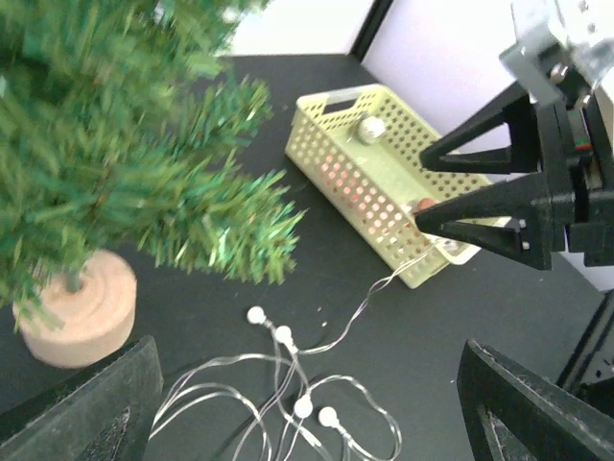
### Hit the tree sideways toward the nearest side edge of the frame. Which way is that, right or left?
Left.

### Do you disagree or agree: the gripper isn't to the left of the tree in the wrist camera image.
Agree.

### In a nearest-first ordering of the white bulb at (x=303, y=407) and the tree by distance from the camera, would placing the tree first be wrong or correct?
Correct.

